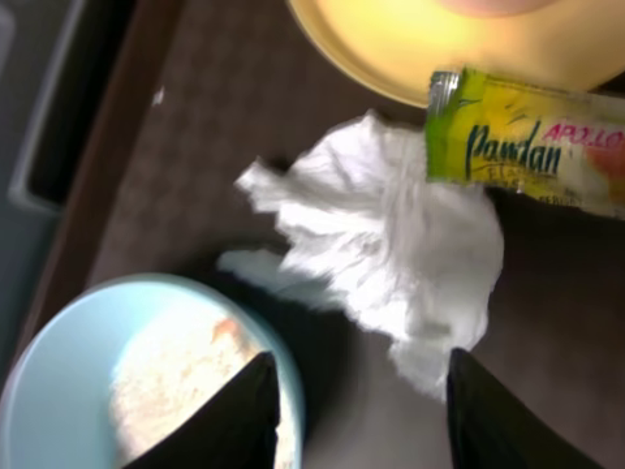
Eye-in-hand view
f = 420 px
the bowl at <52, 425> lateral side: Left
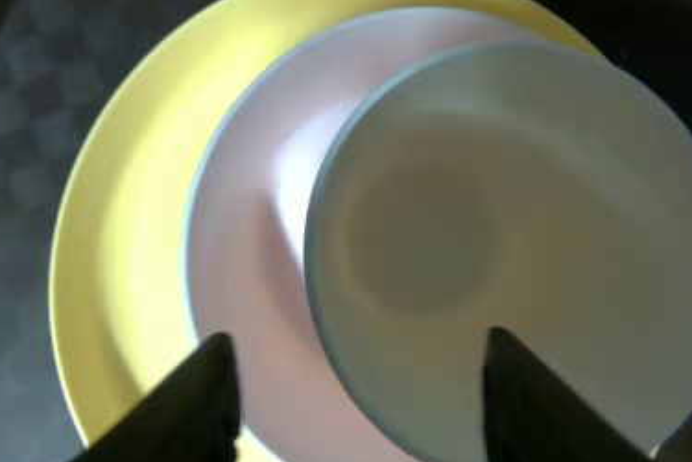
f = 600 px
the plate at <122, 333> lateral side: Left
